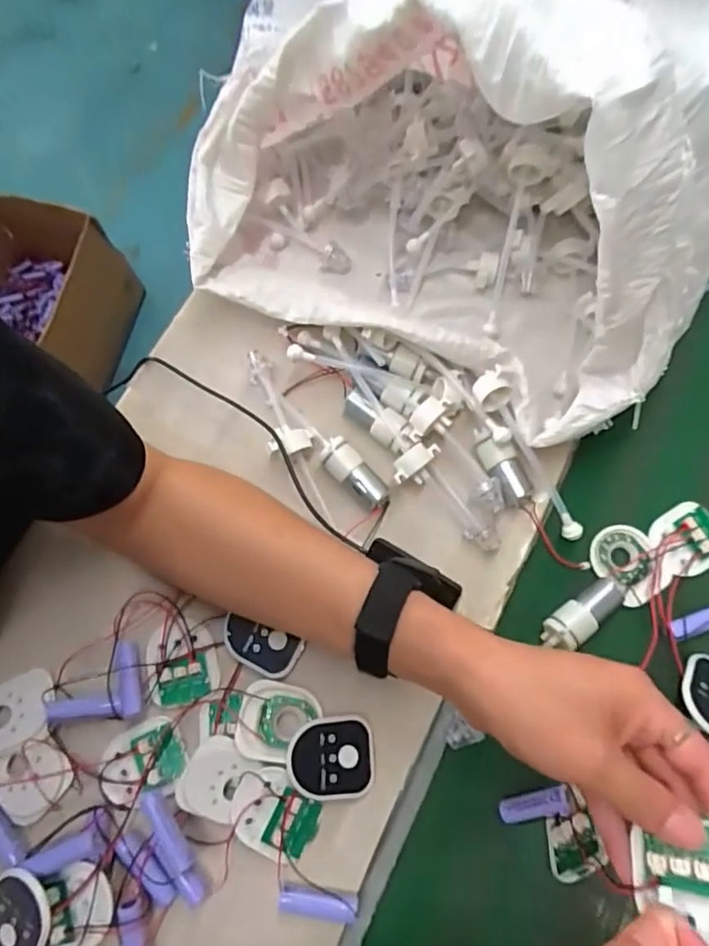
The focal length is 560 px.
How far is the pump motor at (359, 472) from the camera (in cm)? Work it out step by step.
Edges: (325, 444), (385, 503)
Physical span ≈ 6.3 cm
Apparent span = √((385 − 325)² + (503 − 444)²) = 84 px
Depth = focal length × physical span ÷ apparent span = 560 × 6.3 ÷ 84 = 42.0 cm
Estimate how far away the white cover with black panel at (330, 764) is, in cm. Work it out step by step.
Edges: (286, 759), (373, 759)
Physical span ≈ 5.8 cm
Apparent span = 373 − 286 = 87 px
Depth = focal length × physical span ÷ apparent span = 560 × 5.8 ÷ 87 = 37.3 cm
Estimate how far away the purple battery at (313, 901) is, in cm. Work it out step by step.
Edges: (278, 897), (357, 911)
Physical span ≈ 5.0 cm
Apparent span = √((357 − 278)² + (911 − 897)²) = 80 px
Depth = focal length × physical span ÷ apparent span = 560 × 5.0 ÷ 80 = 35.0 cm
